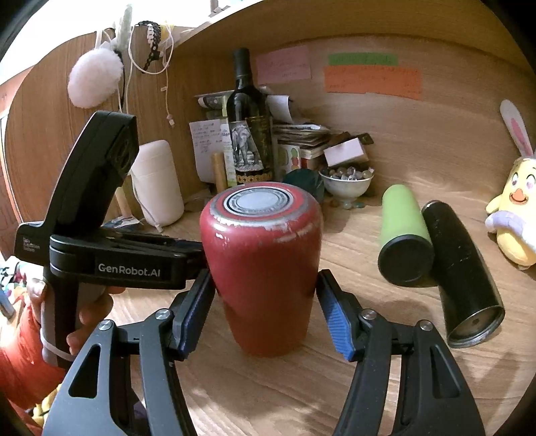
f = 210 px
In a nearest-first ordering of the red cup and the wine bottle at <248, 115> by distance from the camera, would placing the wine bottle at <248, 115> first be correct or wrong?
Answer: wrong
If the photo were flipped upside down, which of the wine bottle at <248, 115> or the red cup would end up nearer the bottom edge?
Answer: the wine bottle
